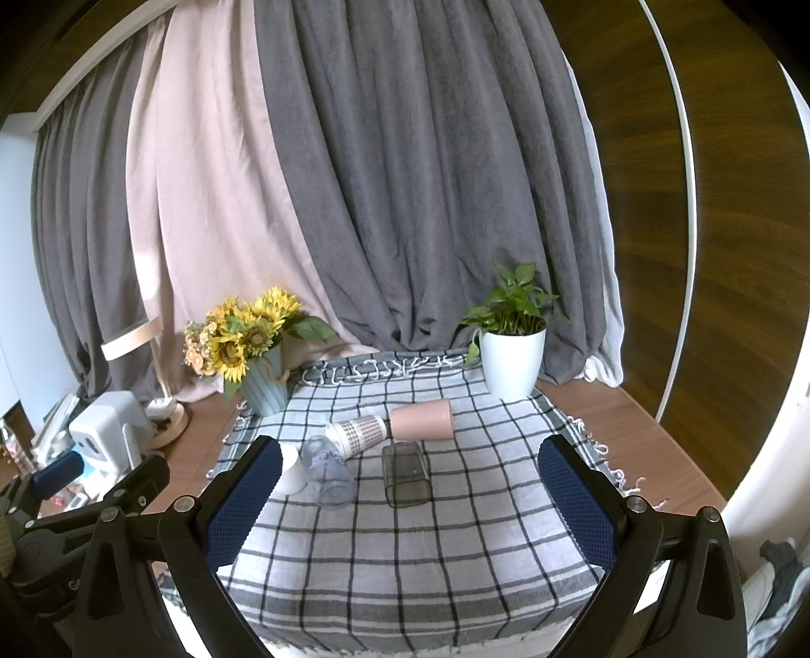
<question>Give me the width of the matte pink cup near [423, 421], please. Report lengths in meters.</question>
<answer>0.07</answer>
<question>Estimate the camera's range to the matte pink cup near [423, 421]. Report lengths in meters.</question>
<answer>0.53</answer>
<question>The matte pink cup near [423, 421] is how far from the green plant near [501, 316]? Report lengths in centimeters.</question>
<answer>26</answer>
